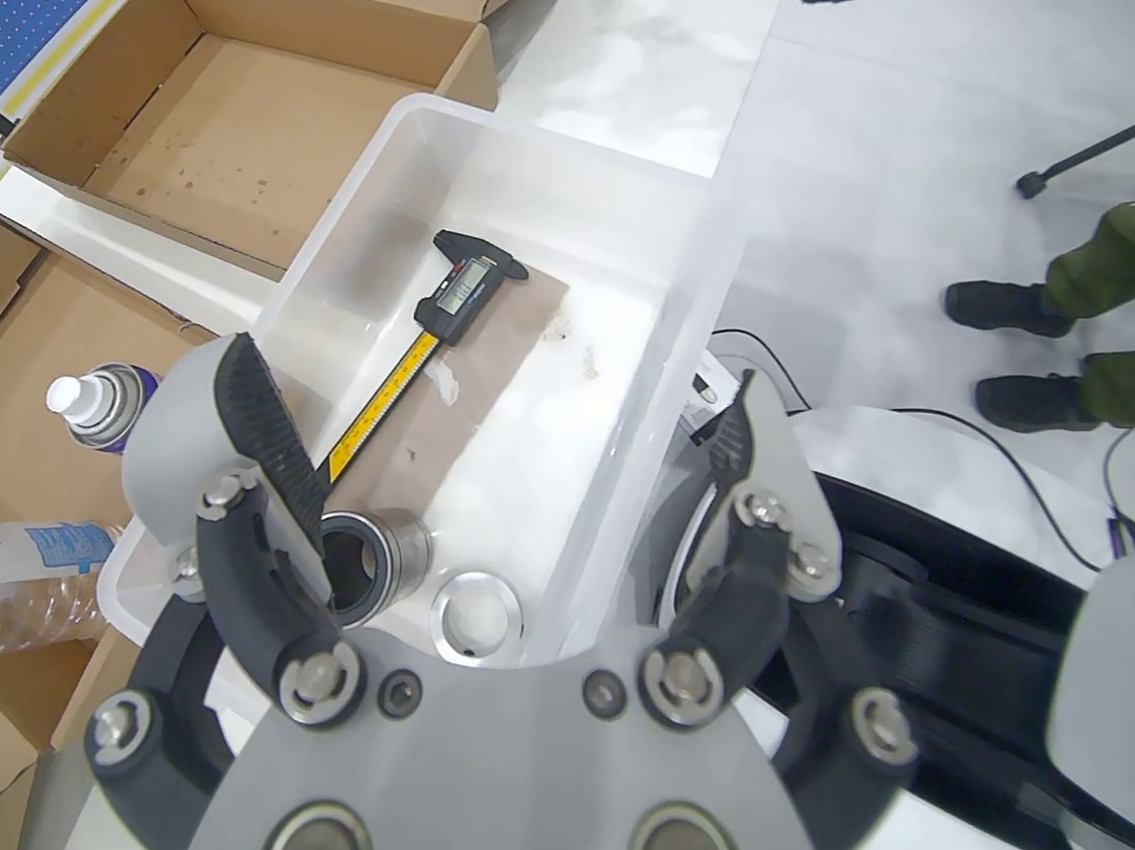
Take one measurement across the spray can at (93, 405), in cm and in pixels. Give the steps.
True span ≈ 4.0 cm
Opposite edges: (74, 439), (117, 363)
Apparent span = √((117 - 74)² + (439 - 363)²) = 87 px
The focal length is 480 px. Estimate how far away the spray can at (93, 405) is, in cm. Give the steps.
Depth = focal length × true span / apparent span = 480 × 4.0 / 87 = 22.1 cm
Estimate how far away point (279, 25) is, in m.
0.399
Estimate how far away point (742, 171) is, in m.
1.194
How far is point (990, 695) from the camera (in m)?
0.514
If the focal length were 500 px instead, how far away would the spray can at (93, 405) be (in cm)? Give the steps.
Depth = focal length × true span / apparent span = 500 × 4.0 / 87 = 23.0 cm
